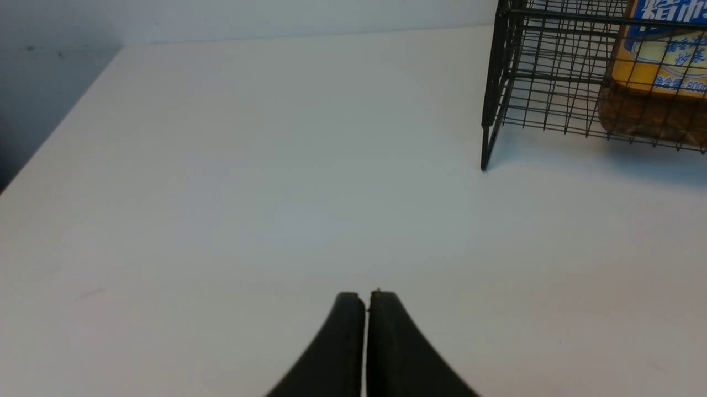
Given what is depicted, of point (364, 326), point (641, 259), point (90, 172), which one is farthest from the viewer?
point (90, 172)

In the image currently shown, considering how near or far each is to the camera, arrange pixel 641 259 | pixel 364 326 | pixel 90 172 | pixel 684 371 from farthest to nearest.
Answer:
pixel 90 172, pixel 641 259, pixel 684 371, pixel 364 326

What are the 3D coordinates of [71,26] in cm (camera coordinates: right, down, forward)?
(-31.2, -19.6, 55.0)

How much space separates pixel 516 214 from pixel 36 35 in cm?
55.0

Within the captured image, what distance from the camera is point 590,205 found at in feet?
1.114

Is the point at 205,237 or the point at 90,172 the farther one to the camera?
the point at 90,172

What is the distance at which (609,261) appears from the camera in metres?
0.304

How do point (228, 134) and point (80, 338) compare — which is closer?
point (80, 338)

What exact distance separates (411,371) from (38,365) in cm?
27.1

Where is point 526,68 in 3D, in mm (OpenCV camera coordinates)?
(161, -129, 472)

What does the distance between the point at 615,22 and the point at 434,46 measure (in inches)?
9.66

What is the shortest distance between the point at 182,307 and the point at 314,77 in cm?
27.3

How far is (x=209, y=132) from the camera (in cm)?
42.8

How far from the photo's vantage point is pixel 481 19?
540 mm

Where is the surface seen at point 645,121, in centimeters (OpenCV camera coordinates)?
(19.6, -5.6, 33.9)

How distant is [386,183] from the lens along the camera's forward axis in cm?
36.6

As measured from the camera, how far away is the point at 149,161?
40.3cm

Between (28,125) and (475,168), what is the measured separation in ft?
1.896

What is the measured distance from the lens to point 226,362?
26.7cm

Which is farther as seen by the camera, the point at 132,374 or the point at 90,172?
the point at 90,172

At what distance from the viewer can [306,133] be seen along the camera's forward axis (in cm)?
41.9

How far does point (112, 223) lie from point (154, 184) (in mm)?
44

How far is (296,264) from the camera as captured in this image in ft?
1.032
